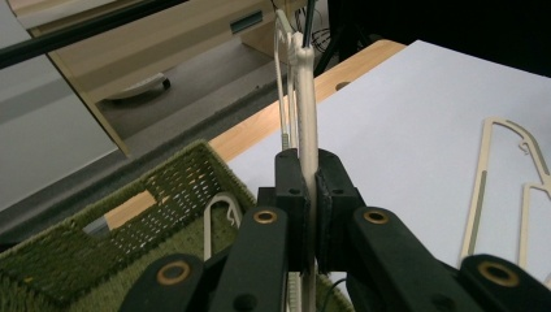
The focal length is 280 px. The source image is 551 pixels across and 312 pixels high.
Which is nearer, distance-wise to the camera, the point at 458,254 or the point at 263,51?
the point at 458,254

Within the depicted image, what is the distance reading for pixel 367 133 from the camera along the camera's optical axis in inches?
20.04

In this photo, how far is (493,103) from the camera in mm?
516

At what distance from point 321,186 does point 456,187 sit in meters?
0.409

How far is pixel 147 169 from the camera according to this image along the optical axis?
139.5 cm

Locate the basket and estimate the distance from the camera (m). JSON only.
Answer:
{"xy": [161, 189], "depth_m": 0.366}

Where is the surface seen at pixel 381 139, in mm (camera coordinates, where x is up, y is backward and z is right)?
(29, -493, 185)

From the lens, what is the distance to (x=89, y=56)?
46.45 inches

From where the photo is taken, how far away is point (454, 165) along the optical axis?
43.5cm

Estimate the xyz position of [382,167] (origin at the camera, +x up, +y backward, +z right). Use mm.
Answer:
(-18, -452, 171)

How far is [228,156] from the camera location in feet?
1.764

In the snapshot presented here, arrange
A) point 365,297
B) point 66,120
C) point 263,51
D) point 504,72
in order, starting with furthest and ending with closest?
point 263,51
point 66,120
point 504,72
point 365,297

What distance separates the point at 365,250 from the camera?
0.064 metres

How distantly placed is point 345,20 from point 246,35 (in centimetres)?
88.4

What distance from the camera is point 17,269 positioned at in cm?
30.3

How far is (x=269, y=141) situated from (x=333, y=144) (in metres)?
0.117

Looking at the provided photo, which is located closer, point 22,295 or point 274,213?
point 274,213

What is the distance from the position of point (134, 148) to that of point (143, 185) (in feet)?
4.308
